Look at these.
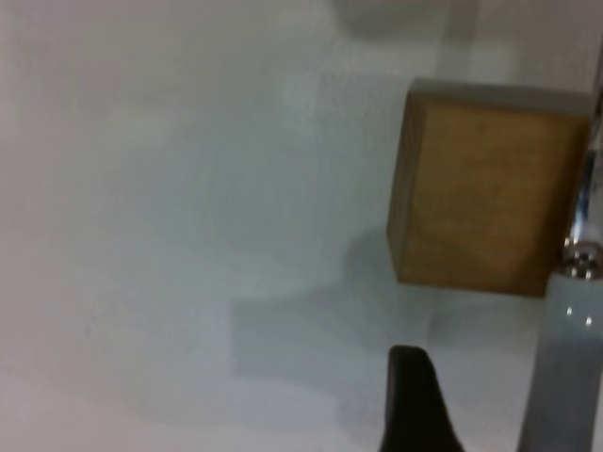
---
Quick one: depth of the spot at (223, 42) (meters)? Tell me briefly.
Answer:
Close to 0.130 metres.
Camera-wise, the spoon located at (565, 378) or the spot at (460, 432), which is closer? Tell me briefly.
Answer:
The nearer one is the spoon located at (565, 378).
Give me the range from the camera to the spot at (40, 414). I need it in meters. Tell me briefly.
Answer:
Close to 0.162 metres.
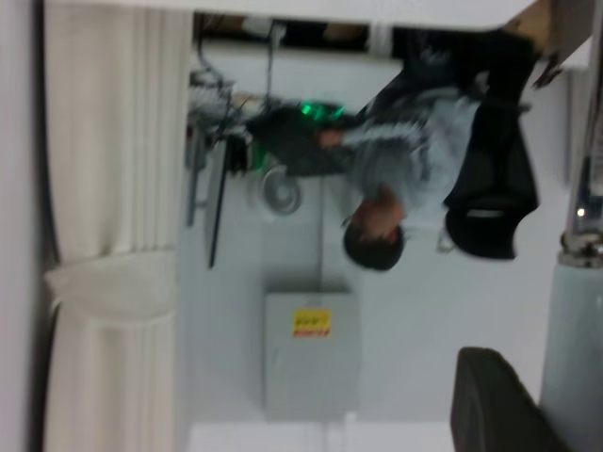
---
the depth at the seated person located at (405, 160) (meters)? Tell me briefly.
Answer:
2.201 metres from the camera.
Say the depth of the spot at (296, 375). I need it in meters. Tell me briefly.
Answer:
Maybe 3.648 metres.
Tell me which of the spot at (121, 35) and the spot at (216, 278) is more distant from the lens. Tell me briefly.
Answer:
The spot at (216, 278) is further.
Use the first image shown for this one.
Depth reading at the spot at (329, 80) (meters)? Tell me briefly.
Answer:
0.131 metres, roughly.
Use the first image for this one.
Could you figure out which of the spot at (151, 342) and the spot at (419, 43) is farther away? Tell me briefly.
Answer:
The spot at (151, 342) is further away.
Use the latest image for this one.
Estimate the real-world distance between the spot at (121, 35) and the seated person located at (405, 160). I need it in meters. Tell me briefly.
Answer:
Somewhere around 1.583 metres.
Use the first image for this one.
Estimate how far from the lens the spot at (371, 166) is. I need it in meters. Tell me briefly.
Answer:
The spot at (371, 166) sits about 0.136 metres away.
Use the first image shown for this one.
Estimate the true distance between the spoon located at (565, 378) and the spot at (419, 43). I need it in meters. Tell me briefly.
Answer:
They're about 0.075 metres apart.
